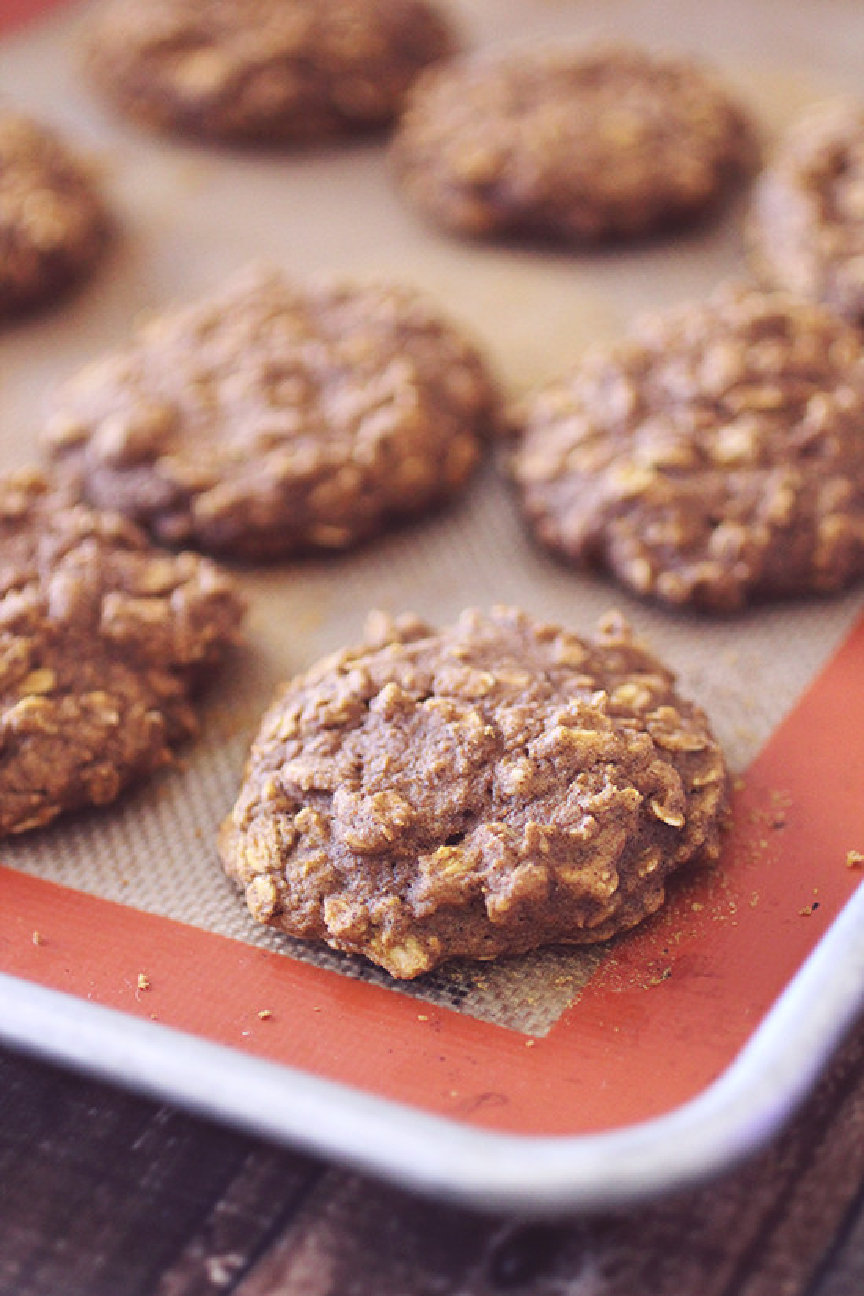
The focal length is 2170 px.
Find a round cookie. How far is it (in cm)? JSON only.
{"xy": [475, 792], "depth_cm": 28.9}
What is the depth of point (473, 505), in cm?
37.5
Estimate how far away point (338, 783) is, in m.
0.294
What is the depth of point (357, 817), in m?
0.289
